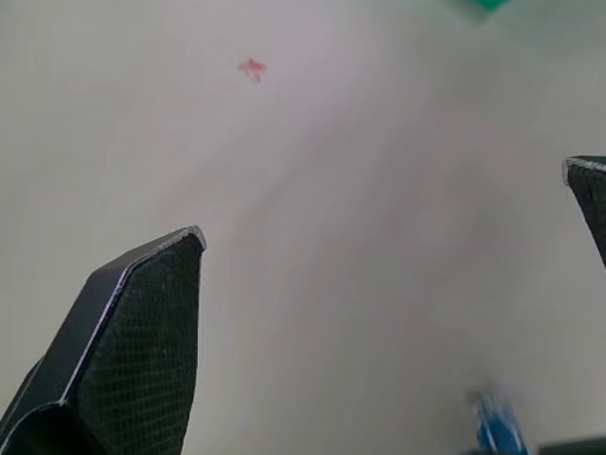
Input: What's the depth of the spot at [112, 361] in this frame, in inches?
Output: 2.8 inches
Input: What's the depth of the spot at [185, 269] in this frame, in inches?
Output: 3.9 inches
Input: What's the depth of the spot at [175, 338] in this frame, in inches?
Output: 3.5 inches
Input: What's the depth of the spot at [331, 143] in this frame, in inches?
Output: 8.1 inches
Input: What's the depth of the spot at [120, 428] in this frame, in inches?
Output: 2.8 inches
